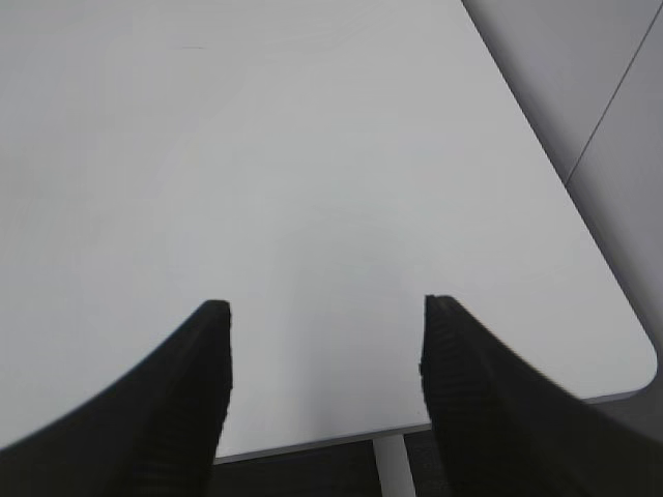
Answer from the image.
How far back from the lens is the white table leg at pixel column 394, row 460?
99.4 cm.

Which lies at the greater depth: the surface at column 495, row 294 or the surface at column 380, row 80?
The surface at column 380, row 80.

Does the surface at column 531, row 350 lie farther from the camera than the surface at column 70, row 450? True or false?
True.

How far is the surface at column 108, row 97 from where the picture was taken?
52.4 cm.

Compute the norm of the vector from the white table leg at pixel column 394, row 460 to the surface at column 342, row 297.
72.9 cm.

